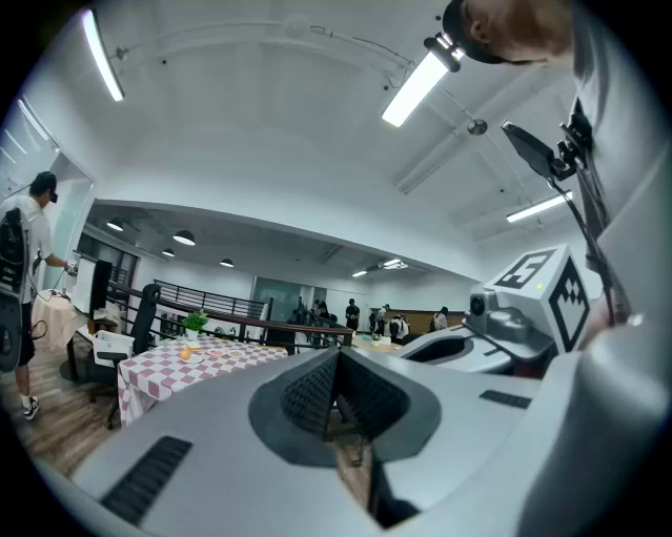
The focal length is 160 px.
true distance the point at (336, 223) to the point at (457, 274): 2.6 m
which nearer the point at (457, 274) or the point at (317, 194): The point at (317, 194)
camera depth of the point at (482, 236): 3.1 m
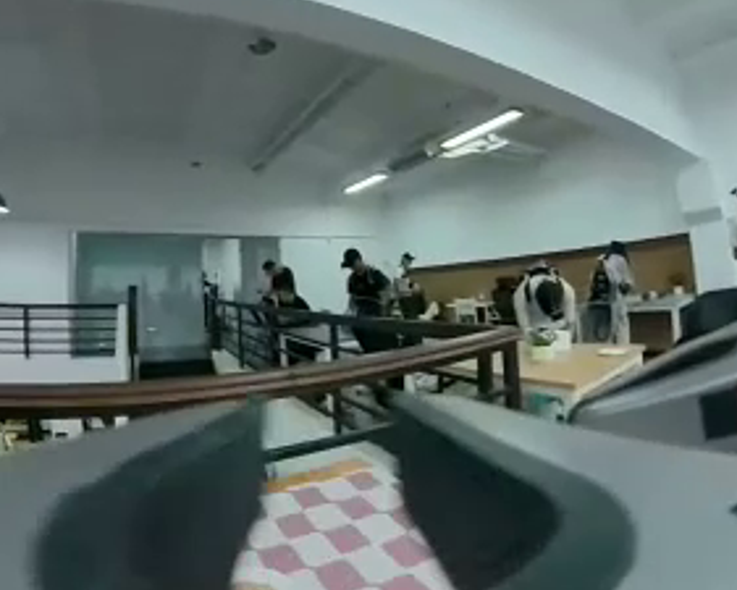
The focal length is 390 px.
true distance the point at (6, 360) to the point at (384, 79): 6.4 m
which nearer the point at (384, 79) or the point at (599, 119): The point at (599, 119)
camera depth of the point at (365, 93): 4.1 m
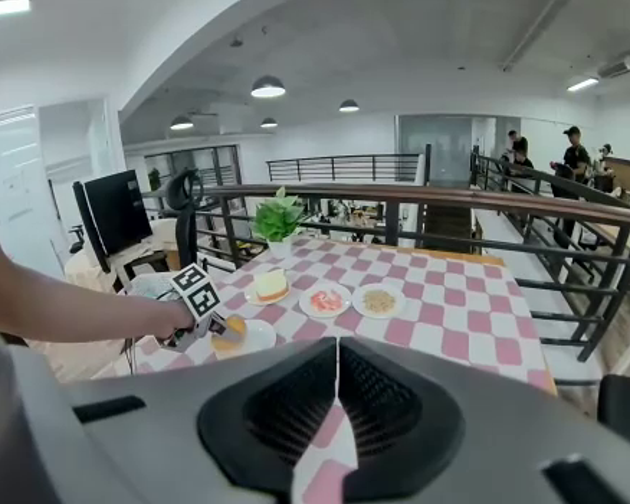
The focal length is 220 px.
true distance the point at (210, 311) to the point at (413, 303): 0.5 m
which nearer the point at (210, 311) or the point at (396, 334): The point at (210, 311)
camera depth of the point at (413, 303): 0.6 m
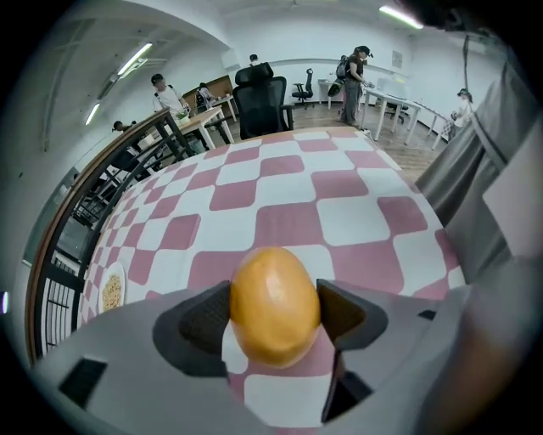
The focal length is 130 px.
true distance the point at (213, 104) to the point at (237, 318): 4.5 m
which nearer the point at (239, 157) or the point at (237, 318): The point at (237, 318)
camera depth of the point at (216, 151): 0.3 m
